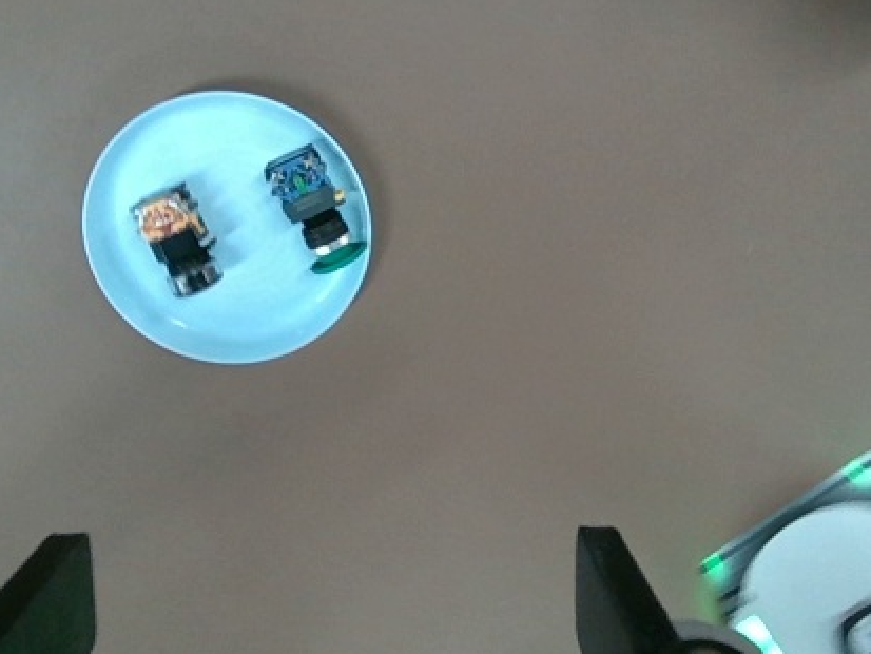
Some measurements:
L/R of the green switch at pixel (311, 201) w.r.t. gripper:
left
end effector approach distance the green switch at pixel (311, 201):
35.5 cm
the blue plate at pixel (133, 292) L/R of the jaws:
left
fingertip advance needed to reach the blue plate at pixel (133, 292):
39.0 cm
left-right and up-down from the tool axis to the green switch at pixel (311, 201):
4.0 cm left / 5.3 cm up
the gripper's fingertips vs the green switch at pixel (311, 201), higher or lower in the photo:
lower
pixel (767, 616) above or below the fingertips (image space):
below
